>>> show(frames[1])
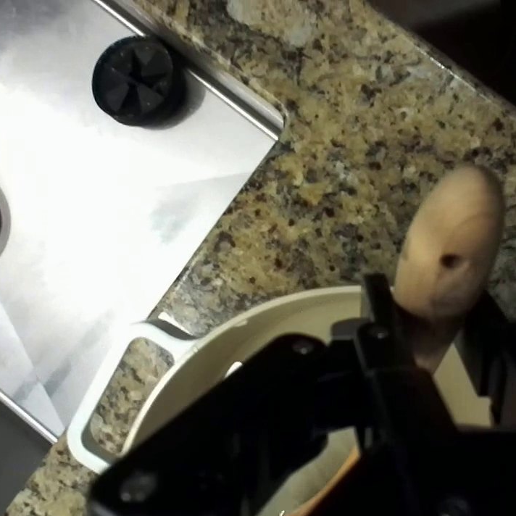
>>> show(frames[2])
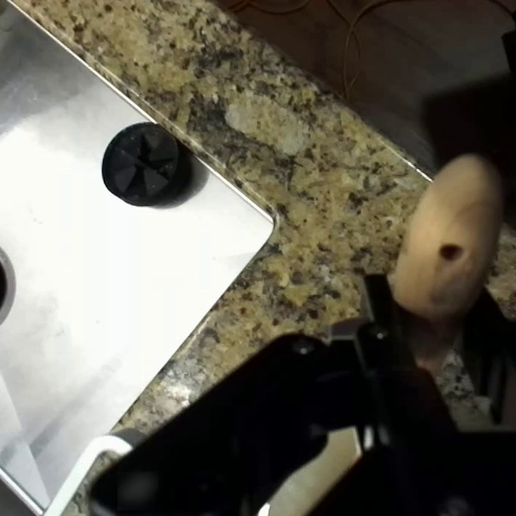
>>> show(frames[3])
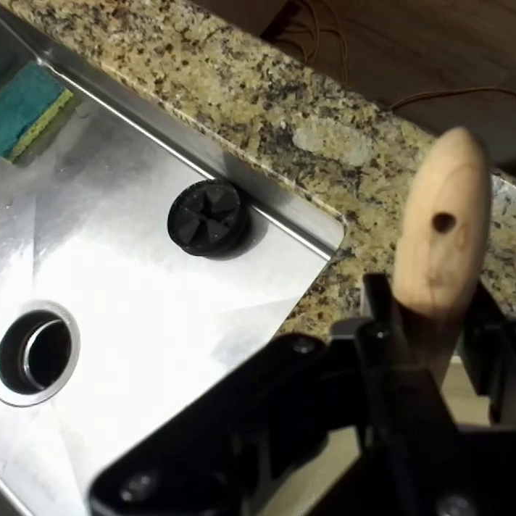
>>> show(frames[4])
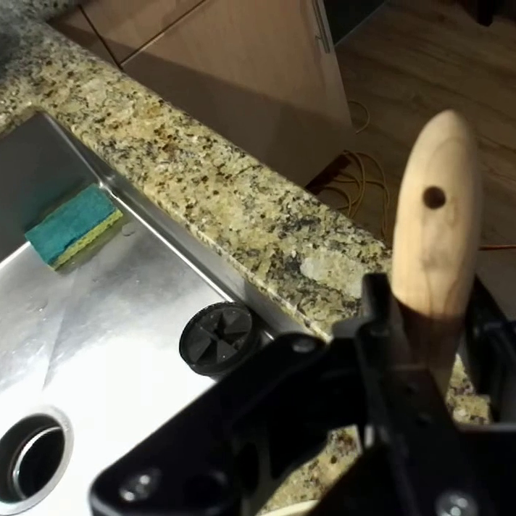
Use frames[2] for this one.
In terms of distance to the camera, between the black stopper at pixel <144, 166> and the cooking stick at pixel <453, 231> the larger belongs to the black stopper.
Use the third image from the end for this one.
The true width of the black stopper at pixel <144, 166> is 3.4 in.
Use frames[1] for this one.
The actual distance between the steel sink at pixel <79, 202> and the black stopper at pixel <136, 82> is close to 5.4 in.
